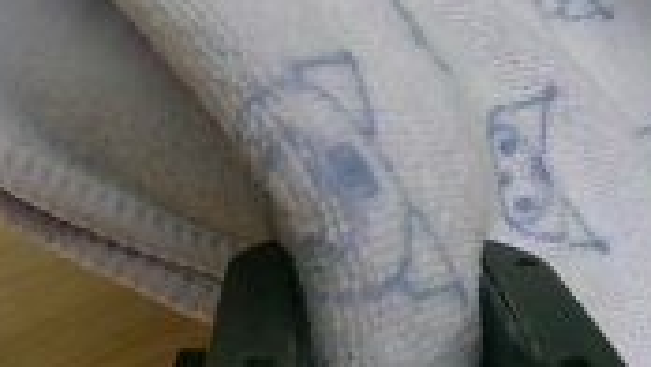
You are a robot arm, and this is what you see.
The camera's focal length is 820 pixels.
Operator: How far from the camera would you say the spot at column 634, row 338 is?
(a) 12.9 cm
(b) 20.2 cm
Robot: (a) 12.9 cm
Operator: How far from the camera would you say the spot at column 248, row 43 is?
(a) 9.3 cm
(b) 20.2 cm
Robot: (a) 9.3 cm
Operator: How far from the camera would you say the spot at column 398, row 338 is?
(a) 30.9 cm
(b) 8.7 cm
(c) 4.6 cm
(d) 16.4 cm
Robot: (b) 8.7 cm
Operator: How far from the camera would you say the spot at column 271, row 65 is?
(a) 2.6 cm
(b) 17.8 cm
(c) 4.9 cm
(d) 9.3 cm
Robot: (d) 9.3 cm
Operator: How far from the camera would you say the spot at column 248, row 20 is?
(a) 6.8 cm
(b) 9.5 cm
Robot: (b) 9.5 cm
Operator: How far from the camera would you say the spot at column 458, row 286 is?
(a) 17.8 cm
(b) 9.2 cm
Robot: (b) 9.2 cm
